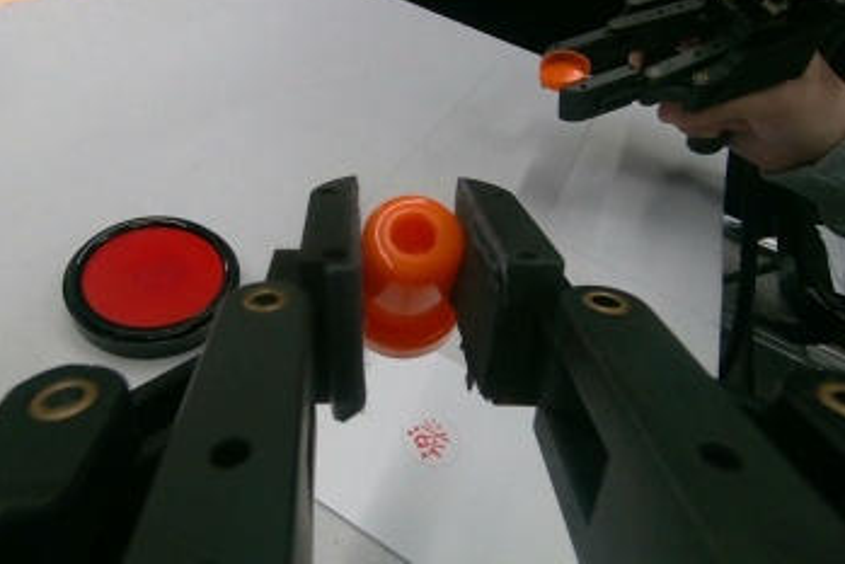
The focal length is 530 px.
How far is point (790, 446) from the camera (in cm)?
6.0
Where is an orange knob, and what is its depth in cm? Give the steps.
Location: (410, 231)
Opposite edges: (412, 197), (412, 354)
Span in the image = 354 - 197 = 157 px
Actual span ≈ 3.1 cm
Depth = focal length × actual span / span in the image = 530 × 3.1 / 157 = 10.5 cm
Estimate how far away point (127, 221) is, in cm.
22.9
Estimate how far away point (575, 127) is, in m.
0.401
